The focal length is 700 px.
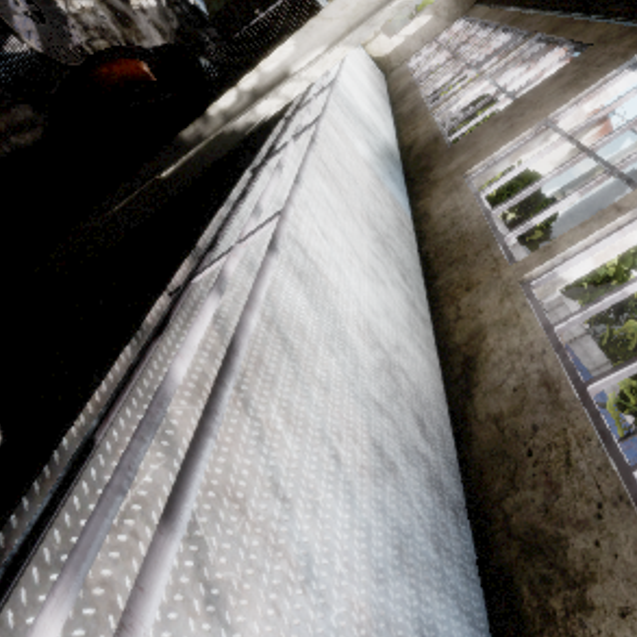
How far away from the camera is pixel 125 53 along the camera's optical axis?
11.1 meters

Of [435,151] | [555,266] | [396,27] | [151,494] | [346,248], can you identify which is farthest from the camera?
[396,27]

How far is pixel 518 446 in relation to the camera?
16.4 ft

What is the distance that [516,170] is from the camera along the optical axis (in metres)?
9.52

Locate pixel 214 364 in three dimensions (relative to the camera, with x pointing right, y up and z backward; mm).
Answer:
(-464, -190, -3020)

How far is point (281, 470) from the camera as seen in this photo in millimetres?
3018

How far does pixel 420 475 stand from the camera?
175 inches

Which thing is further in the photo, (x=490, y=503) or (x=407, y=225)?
(x=407, y=225)

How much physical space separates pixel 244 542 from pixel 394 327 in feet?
12.0

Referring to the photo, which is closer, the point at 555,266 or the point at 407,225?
the point at 555,266

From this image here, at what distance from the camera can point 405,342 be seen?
6.00 m

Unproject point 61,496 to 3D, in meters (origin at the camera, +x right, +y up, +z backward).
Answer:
(-0.64, -0.44, -1.70)

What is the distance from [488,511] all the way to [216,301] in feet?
9.66

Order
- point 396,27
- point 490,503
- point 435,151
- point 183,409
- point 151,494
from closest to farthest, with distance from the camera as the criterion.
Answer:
1. point 151,494
2. point 183,409
3. point 490,503
4. point 435,151
5. point 396,27

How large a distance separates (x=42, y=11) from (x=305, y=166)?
7.94 m

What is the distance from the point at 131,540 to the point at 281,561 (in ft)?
2.53

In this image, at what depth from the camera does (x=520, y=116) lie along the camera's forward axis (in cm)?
1099

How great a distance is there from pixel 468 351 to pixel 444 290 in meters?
1.46

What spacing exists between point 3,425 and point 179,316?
486cm

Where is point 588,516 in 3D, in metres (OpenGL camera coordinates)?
(1.42, -1.05, -4.19)

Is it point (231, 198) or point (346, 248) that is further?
point (346, 248)

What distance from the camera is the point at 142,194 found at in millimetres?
7108

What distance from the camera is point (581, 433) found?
4.72m
